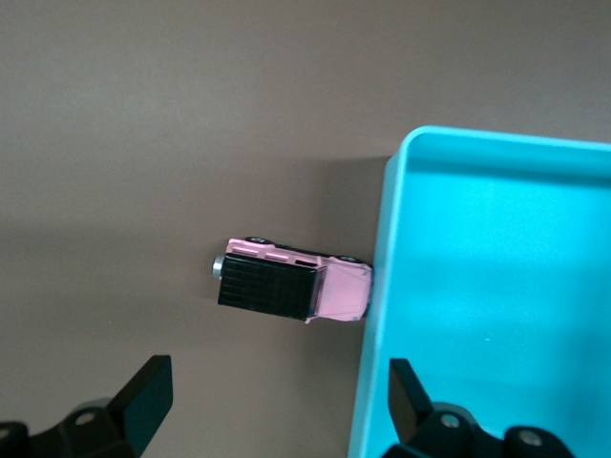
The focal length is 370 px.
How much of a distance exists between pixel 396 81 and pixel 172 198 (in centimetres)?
22.0

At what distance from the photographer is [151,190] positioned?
328 millimetres

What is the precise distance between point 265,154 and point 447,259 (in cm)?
18.4

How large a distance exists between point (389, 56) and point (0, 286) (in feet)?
1.341

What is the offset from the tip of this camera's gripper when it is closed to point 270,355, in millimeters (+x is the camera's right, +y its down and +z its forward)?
(-24, 57, 180)

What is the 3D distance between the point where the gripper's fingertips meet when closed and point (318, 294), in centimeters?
13.5

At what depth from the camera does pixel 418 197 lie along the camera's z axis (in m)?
0.319

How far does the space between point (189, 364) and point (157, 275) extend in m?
0.090

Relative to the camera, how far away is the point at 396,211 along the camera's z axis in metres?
0.222

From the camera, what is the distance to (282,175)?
32.4 cm

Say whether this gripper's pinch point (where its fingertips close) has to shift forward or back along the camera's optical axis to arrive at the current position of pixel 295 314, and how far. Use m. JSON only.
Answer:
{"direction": "forward", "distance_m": 0.122}

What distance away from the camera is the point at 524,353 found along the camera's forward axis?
1.090ft

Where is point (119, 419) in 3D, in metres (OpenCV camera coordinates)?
(-0.057, 0.058, 0.112)

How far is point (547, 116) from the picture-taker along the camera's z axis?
312 mm

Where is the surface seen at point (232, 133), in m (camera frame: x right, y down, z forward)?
(-0.065, -0.085, 0.320)

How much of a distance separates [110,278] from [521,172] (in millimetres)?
376

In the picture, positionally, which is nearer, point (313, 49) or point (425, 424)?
point (425, 424)

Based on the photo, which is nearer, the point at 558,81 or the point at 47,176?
the point at 558,81

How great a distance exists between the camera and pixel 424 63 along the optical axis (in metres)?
0.309

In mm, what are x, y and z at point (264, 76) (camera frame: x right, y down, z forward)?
(-37, -131, 314)

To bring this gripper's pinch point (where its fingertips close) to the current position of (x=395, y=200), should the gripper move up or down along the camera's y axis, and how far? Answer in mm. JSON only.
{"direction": "up", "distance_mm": 77}

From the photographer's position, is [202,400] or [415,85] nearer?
[415,85]

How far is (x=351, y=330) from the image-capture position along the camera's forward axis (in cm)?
33.9

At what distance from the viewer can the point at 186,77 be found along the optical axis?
0.316 m

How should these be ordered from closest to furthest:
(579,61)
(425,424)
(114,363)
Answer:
1. (425,424)
2. (579,61)
3. (114,363)

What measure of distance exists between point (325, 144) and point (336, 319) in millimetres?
149

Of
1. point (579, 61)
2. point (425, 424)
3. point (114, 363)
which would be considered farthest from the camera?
point (114, 363)
